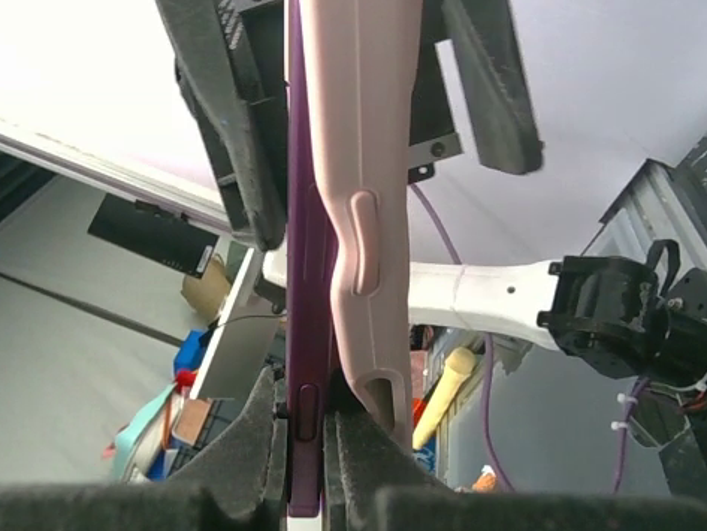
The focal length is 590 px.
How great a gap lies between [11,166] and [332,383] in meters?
3.73

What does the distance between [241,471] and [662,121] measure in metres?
0.75

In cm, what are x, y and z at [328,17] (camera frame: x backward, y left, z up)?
(-6.7, 0.3, 2.7)

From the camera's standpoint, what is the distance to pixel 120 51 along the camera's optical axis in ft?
2.41

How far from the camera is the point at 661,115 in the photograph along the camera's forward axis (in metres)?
0.70

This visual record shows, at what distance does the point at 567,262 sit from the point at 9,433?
2.81m

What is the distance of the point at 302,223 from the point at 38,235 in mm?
3755

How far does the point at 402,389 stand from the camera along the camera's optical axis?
9.8cm

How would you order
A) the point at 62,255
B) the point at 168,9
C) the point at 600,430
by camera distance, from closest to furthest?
the point at 168,9 → the point at 600,430 → the point at 62,255

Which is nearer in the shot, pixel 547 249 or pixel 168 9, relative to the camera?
pixel 168 9

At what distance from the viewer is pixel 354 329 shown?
0.09 meters

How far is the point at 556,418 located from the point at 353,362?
26.88 inches

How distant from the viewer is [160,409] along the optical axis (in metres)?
2.50

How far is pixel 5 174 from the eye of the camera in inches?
126.47

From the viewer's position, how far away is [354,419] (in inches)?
4.15

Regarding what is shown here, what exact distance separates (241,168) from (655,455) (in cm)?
49.8

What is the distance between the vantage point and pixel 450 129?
10.01 inches

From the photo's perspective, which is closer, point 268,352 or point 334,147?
point 334,147

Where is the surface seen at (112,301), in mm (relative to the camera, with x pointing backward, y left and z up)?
(-3204, 1353, -200)

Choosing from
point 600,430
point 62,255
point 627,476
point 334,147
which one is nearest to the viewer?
point 334,147

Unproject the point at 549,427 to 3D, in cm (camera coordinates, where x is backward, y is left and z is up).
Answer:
(-71.4, -23.7, -19.6)

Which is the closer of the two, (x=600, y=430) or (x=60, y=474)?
(x=600, y=430)

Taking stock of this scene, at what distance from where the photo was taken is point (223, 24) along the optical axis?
0.22m
